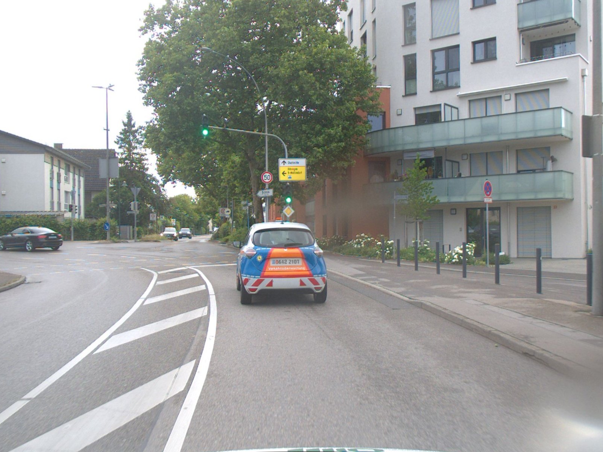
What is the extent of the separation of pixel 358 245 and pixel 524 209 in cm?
956

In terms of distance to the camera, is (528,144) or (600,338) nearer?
(600,338)

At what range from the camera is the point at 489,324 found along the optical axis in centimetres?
871

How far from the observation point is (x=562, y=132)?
28.8 meters

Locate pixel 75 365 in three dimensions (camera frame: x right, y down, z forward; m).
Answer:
(-2.58, 1.52, 6.95)

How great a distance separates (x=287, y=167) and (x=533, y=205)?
1332 cm

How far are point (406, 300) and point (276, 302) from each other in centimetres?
264

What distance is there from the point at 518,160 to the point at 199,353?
27782 millimetres

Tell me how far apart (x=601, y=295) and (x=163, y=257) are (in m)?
22.6

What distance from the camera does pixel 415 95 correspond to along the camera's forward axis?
35657 mm

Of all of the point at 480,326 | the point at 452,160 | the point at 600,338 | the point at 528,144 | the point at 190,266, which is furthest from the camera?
the point at 452,160

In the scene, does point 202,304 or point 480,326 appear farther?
point 202,304

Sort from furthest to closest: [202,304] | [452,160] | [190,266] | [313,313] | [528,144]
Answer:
[452,160]
[528,144]
[190,266]
[202,304]
[313,313]

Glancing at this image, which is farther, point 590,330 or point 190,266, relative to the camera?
point 190,266

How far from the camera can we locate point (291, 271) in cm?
1113

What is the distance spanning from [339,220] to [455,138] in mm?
10806

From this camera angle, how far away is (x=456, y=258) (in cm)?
2410

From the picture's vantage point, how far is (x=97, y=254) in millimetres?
32124

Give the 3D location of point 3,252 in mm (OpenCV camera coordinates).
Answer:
(-17302, 1495, 35397)

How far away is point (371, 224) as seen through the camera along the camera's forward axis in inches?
1441

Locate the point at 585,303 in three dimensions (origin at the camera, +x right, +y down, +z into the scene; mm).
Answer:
(5131, 1336, 11001)

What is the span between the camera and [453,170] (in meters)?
33.3

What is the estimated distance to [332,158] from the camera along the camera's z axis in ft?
104
